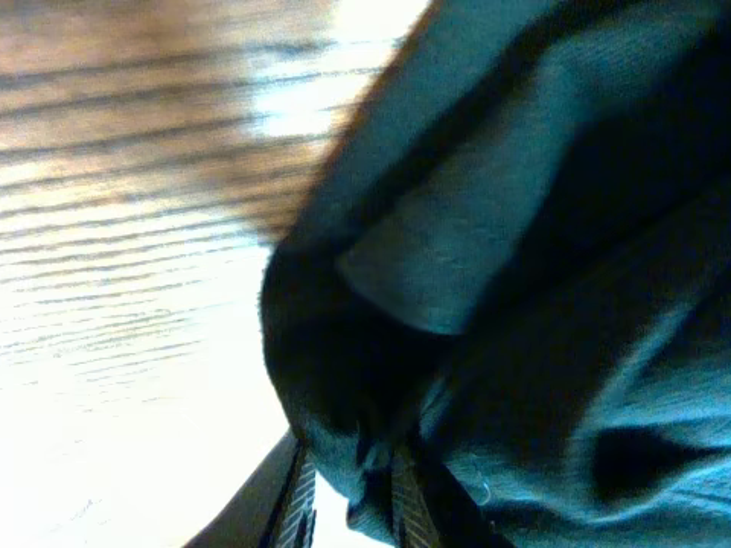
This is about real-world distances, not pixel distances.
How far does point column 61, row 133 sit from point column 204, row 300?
Roughly 4.6 centimetres in a straight line.

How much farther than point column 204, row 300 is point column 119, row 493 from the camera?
Just about 6.7 centimetres.

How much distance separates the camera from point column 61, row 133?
Approximately 8.0 centimetres.

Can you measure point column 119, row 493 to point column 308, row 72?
~17.3 centimetres

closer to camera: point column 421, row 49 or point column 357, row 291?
point column 421, row 49

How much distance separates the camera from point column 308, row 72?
Roughly 7.8 centimetres.

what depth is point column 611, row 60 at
The camera is 8.0 centimetres from point column 611, row 60.

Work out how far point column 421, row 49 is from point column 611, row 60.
3.1 centimetres or so.

